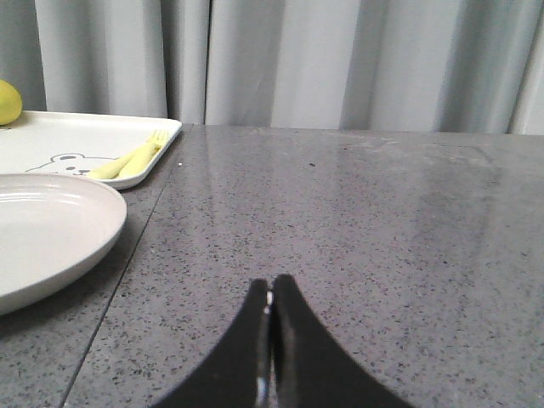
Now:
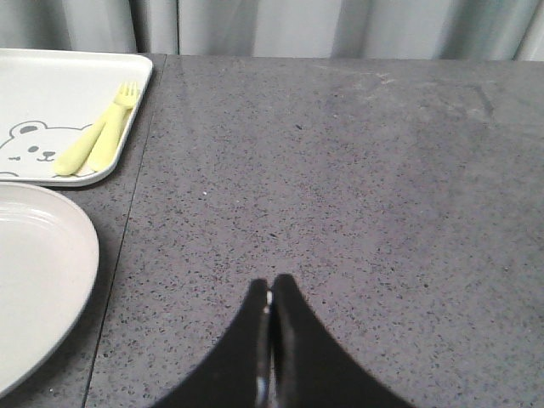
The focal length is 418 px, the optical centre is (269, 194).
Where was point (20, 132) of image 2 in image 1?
[60, 159]
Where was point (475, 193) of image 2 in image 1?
[485, 207]
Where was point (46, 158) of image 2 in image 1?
[81, 173]
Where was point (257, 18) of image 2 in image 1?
[273, 96]
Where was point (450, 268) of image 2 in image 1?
[468, 251]
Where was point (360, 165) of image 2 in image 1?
[371, 187]
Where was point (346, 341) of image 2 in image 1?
[367, 295]
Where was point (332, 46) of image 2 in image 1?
[340, 120]
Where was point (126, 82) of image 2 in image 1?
[157, 133]
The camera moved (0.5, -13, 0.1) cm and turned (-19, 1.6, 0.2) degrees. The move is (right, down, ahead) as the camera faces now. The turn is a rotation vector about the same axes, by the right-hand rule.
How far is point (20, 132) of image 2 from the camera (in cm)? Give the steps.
In image 1: (60, 159)
Lens distortion: small
With the camera's turn undone = (60, 159) rotated by (19, -1.6, -0.2) degrees = (25, 9)
Parallax in y = 9 − 132 = -123 px
Pixels from centre = 9 − 194 = -185 px
Depth = (focal length × move down − pixels from centre × move ahead) / parallax = (418 × (-13) − (-185) × 0.1) / (-123) = (-5434 − (-18.5)) / (-123) = -5415.5 / (-123) = 44.0 cm
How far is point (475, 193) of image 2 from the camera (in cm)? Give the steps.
In image 1: (485, 207)
Lens distortion: small
With the camera's turn undone = (485, 207) rotated by (19, -1.6, -0.2) degrees = (480, 65)
Parallax in y = 65 − 193 = -128 px
Pixels from centre = 65 − 194 = -129 px
Depth = (focal length × move down − pixels from centre × move ahead) / parallax = (418 × (-13) − (-129) × 0.1) / (-128) = (-5434 − (-12.9)) / (-128) = -5421.1 / (-128) = 42.4 cm
